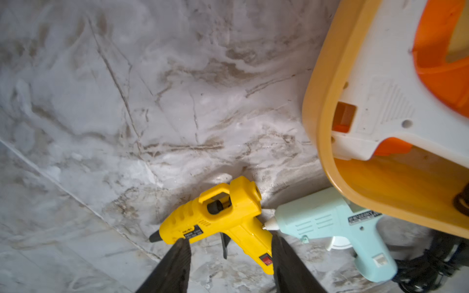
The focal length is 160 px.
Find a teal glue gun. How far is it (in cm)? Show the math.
Location: (318, 216)
Edges: (288, 202), (389, 252)
Size in pixels = sqrt((389 - 288)^2 + (252 - 202)^2) = 113 px
Physical size ≈ 10.7 cm
Depth = focal length * physical size / size in pixels = 160 * 10.7 / 113 = 15.2 cm
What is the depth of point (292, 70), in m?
0.127
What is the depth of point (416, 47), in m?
0.080
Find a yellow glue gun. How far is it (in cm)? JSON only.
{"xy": [225, 209], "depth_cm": 15.1}
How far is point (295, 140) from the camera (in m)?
0.146
